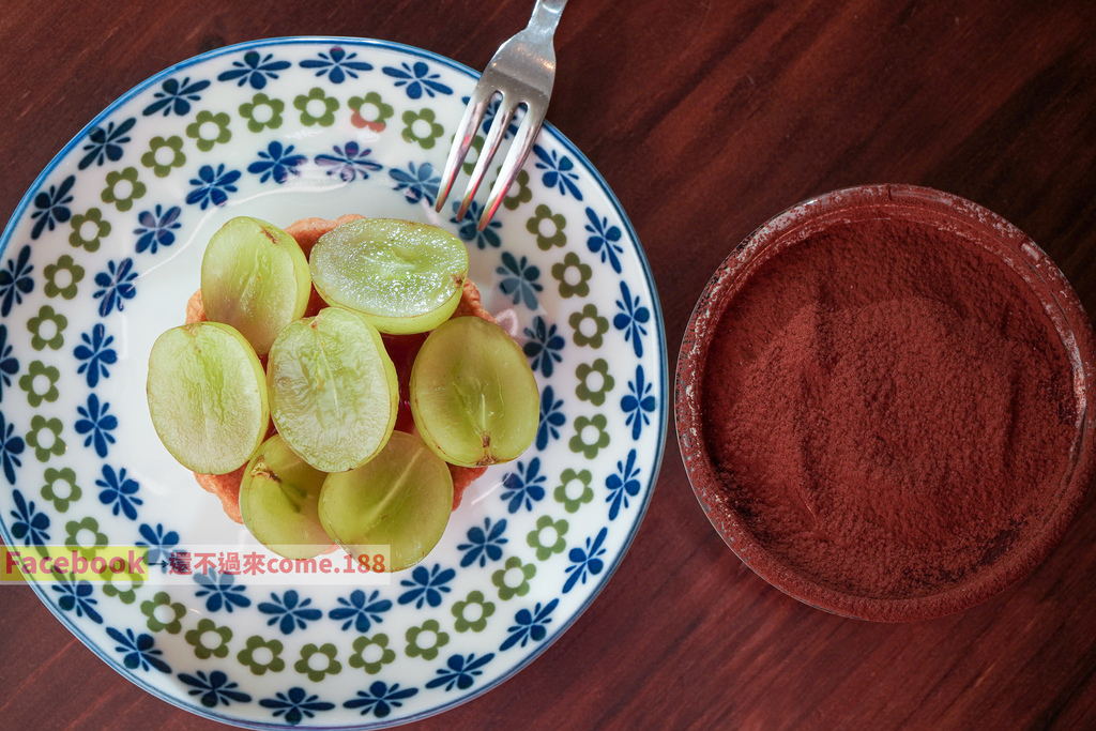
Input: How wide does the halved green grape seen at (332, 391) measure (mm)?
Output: 25 millimetres.
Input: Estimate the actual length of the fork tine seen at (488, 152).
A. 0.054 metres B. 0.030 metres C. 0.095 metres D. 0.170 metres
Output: B
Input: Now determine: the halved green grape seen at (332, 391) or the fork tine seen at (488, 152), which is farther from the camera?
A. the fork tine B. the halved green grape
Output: A
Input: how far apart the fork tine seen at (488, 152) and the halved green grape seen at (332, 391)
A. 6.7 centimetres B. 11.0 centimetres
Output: A
